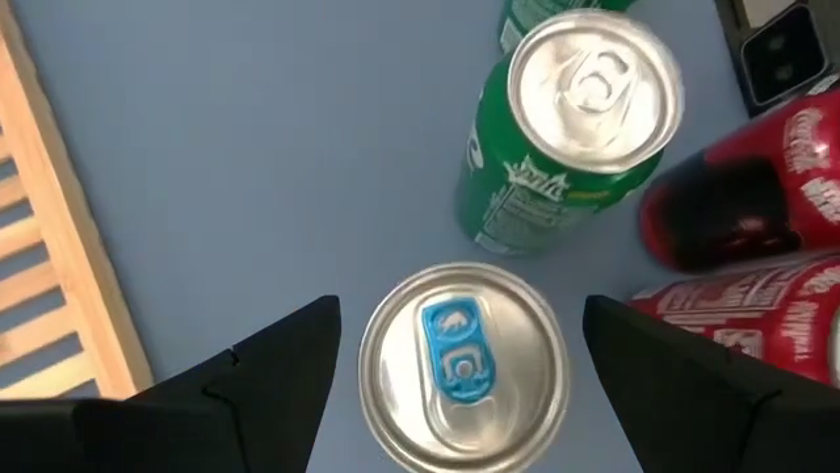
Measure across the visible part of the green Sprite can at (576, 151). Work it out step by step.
Physical size ≈ 6.0 cm
Opposite edges: (494, 68), (623, 198)
Size in the image = √((623 − 494)² + (198 − 68)²) = 183 px
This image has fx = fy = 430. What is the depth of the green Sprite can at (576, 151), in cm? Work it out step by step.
Depth = focal length × physical size ÷ size in the image = 430 × 6.0 ÷ 183 = 14.1 cm
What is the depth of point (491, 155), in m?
0.146
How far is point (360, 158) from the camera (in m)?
0.251
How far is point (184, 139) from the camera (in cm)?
24.8
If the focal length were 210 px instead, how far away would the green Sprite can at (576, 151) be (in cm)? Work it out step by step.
Depth = focal length × physical size ÷ size in the image = 210 × 6.0 ÷ 183 = 6.9 cm
